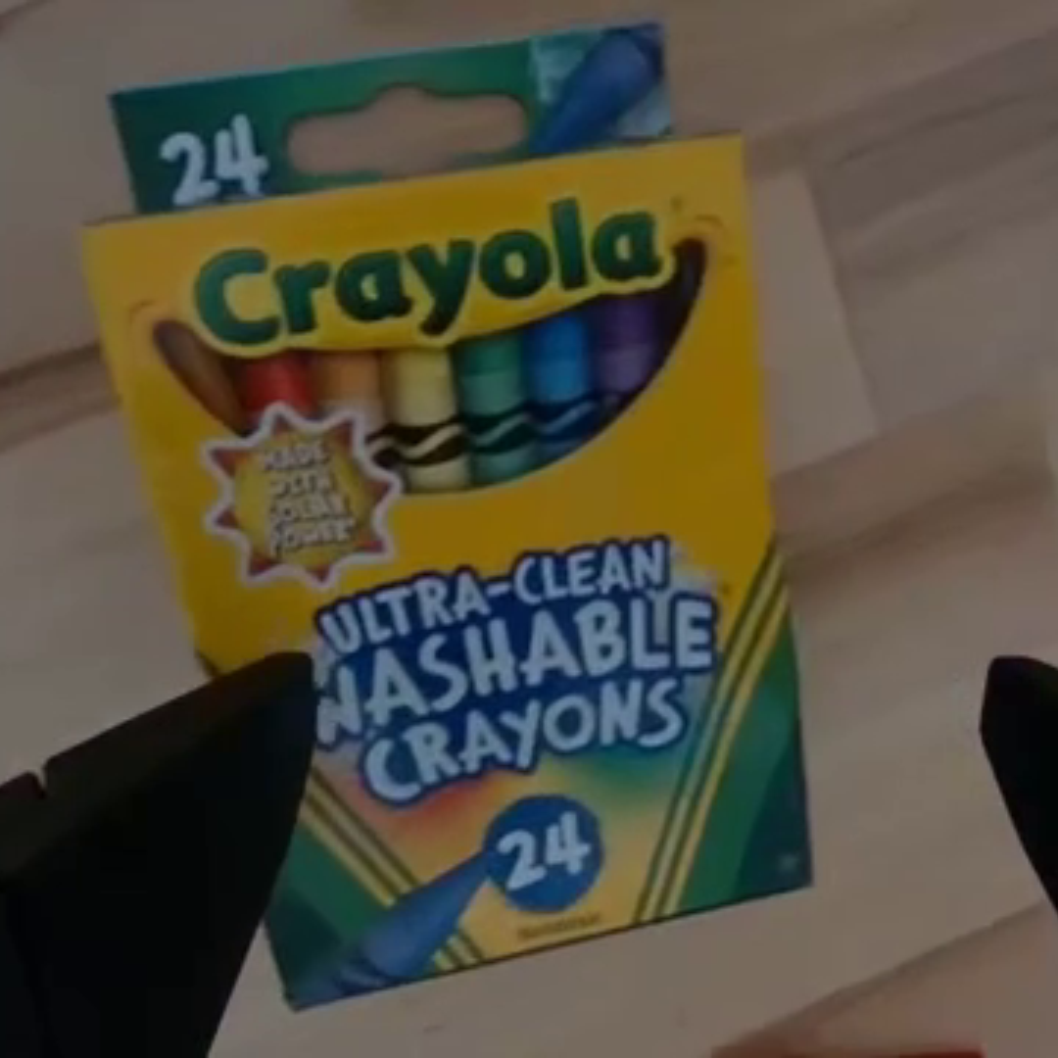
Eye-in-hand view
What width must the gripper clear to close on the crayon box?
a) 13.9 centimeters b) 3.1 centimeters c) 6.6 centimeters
c
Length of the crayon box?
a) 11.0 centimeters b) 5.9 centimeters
a
